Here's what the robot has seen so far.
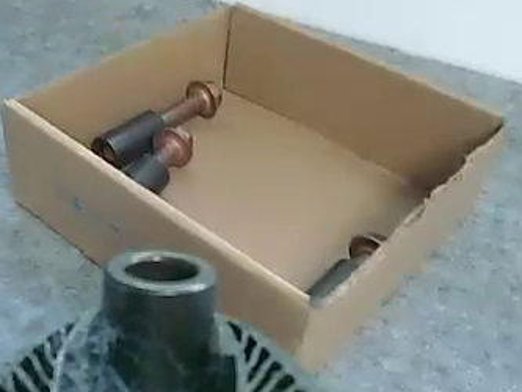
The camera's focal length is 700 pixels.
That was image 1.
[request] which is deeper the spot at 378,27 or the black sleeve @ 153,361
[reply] The spot at 378,27.
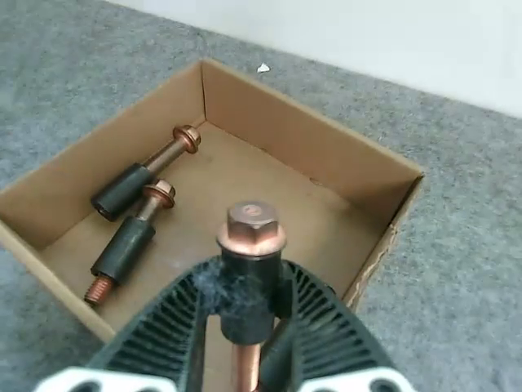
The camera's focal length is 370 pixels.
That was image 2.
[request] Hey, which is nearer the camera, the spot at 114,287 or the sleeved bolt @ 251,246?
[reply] The sleeved bolt @ 251,246.
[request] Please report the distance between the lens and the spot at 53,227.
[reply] Approx. 7.9 inches.
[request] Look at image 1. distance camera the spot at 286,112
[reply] Approx. 14.9 inches.
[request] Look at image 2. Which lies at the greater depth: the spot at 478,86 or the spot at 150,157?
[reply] The spot at 478,86.
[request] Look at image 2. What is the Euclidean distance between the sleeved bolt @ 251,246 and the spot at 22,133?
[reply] Approx. 9.4 inches.
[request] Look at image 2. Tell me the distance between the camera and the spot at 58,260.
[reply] Approx. 7.9 inches.
